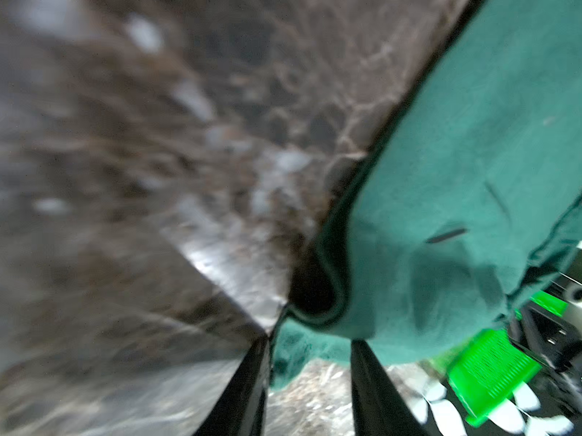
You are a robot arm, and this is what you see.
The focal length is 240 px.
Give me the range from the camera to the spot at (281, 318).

~3.5 inches

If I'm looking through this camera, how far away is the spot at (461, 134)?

~2.9 inches

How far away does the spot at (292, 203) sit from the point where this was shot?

~2.5 inches

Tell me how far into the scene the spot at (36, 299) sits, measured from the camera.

~1.9 inches

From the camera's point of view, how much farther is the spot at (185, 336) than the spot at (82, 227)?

~1.1 inches

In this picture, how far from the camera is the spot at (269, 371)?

~4.1 inches

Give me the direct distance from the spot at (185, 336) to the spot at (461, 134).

~4.0 inches

